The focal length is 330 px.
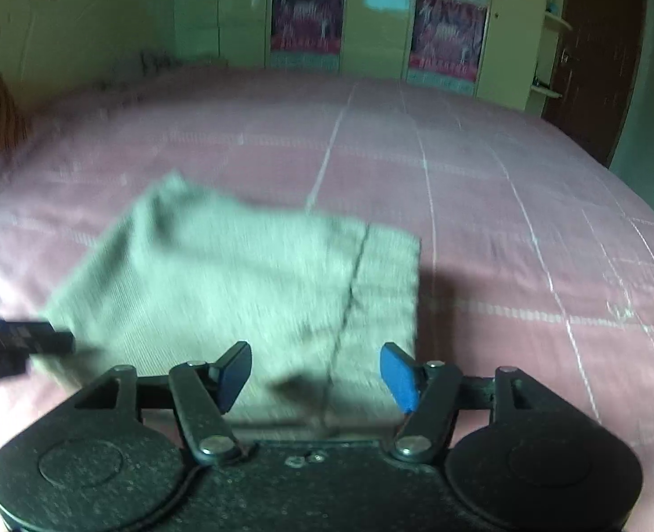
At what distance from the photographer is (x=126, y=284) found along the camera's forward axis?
0.269 meters

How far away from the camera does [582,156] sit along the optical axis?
744mm

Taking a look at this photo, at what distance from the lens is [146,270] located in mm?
282

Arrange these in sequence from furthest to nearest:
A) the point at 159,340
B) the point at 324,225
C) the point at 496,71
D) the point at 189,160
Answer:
the point at 496,71 > the point at 189,160 > the point at 324,225 > the point at 159,340

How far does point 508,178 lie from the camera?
1.680ft

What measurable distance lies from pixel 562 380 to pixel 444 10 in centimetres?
187.7

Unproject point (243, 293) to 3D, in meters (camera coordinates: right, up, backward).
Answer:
(-0.067, -0.022, -0.260)

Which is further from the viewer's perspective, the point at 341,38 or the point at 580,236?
the point at 341,38

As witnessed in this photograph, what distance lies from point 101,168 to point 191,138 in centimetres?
17.8

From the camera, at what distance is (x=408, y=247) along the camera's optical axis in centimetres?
27.5

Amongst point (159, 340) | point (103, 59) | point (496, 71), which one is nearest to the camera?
point (159, 340)

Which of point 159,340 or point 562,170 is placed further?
point 562,170

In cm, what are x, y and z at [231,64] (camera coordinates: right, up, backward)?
(-55.9, 119.5, -165.4)

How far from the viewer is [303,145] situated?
0.533m

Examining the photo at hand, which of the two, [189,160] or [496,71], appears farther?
[496,71]

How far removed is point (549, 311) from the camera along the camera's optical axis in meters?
0.289

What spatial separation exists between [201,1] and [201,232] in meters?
1.943

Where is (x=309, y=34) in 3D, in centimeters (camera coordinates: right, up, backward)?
(-8.9, 127.6, -150.8)

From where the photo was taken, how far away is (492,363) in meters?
0.240

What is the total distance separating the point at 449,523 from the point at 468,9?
6.662 feet

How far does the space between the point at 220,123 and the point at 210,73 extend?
0.759m

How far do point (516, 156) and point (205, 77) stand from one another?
109.3 centimetres

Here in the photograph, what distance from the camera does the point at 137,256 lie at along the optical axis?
293mm
